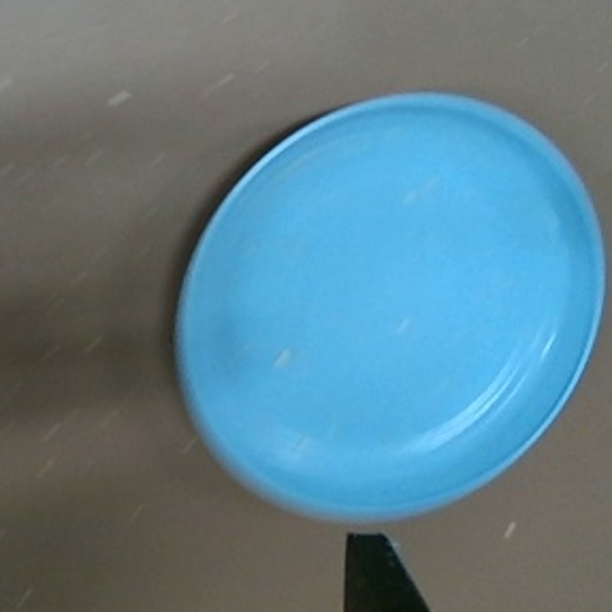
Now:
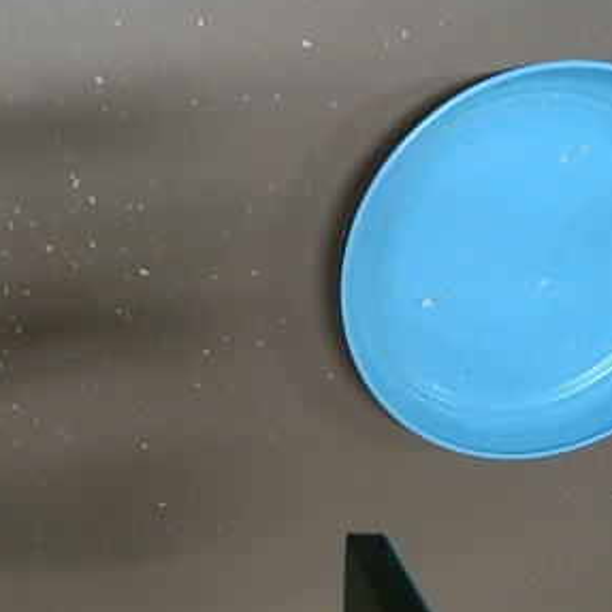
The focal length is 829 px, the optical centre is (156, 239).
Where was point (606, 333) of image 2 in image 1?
[476, 371]
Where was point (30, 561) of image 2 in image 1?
out of view
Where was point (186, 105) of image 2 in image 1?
out of view
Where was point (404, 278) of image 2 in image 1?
[255, 334]
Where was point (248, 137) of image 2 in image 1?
[70, 201]
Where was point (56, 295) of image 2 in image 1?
out of view
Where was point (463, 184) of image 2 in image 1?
[307, 231]
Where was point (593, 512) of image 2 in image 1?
[488, 554]
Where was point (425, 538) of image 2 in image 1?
[314, 600]
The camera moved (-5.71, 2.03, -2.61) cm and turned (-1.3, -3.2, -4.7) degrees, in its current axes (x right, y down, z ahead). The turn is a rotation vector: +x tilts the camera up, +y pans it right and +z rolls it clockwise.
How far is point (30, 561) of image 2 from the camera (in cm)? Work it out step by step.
In image 1: out of view, so can't triangulate
Depth ~ 43.1 cm
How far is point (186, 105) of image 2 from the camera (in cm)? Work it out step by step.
In image 1: out of view, so can't triangulate
Depth ~ 37.1 cm
